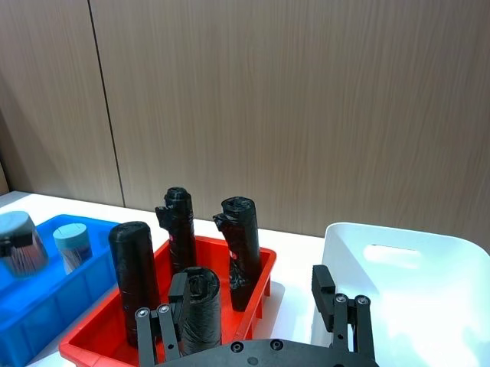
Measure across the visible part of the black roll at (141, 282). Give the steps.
Physical size ~ 4.2 cm
Opposite edges: (119, 286), (156, 280)
Apparent size = sqrt((156 - 119)**2 + (286 - 280)**2) = 37 px
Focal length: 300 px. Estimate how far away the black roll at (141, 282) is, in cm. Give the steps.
Distance = focal length * physical size / apparent size = 300 * 4.2 / 37 = 34.1 cm
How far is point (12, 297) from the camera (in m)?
0.459
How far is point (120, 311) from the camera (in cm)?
37.4
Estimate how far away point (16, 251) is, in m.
0.354
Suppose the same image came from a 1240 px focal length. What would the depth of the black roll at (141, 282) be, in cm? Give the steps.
Distance = focal length * physical size / apparent size = 1240 * 4.2 / 37 = 140.8 cm
